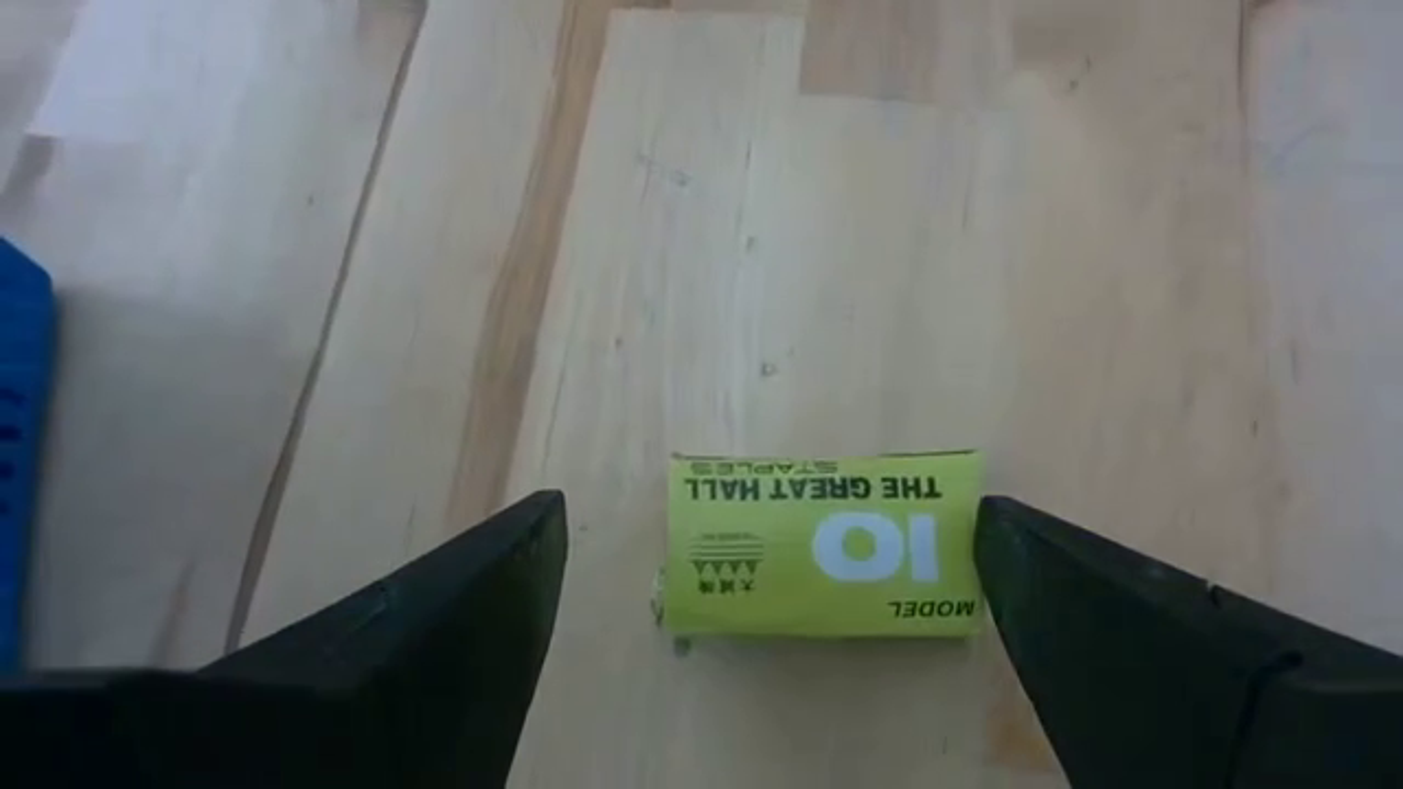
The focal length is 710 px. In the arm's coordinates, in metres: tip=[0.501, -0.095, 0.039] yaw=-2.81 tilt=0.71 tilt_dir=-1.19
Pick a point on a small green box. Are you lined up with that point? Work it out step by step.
Small green box: pixel (820, 546)
Going straight down, the gripper lands at: (773, 523)
Error right in the picture ≈ 0.007 m
Error up in the picture ≈ -0.004 m
Picture right, in the arm's axes = (cos(yaw), sin(yaw)) = (cos(-2.81), sin(-2.81)) = (-0.946, -0.326)
Picture up, in the arm's axes = (-sin(yaw), cos(yaw)) = (0.326, -0.946)
Move = error right × picture right + error up × picture up = 0.007 × (-0.946, -0.326) + (-0.004) × (0.326, -0.946) = (-0.008, 0.002) m
New position = tip + move = (0.501, -0.095) + (-0.008, 0.002) = (0.493, -0.093) m
Distance to move = √((-0.008)² + 0.002²) = 0.008 m
Lined up (within 0.02 m)? 0.008 < 0.02, so yes
